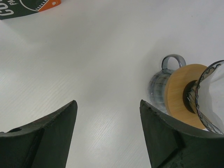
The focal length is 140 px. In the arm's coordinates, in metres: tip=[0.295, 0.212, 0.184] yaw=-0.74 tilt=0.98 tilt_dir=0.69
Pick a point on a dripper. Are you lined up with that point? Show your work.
Dripper: pixel (209, 94)
Where the gripper would land if lowered straight down: (94, 100)
Gap right in the image ≈ 0.126 m
Gap up in the image ≈ 0.009 m
Image right, in the arm's axes = (cos(yaw), sin(yaw)) = (cos(-0.74), sin(-0.74)) = (0.738, -0.674)
Image up, in the arm's axes = (-sin(yaw), cos(yaw)) = (0.674, 0.738)
Move = gap right × image right + gap up × image up = 0.126 × (0.738, -0.674) + 0.009 × (0.674, 0.738) = (0.099, -0.078) m
Goal = tip + move = (0.295, 0.212) + (0.099, -0.078) = (0.394, 0.134) m
Length of the move = √(0.099² + (-0.078)²) = 0.126 m
Lined up (within 0.02 m)? 0.126 ≥ 0.02, so no
